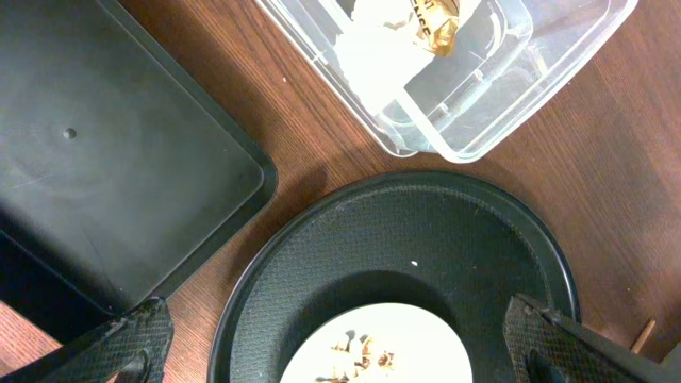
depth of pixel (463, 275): 0.338 meters
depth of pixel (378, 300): 0.321 meters
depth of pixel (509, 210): 0.332 meters
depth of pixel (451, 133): 0.263 meters
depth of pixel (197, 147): 0.273 meters
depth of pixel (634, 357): 0.061 meters
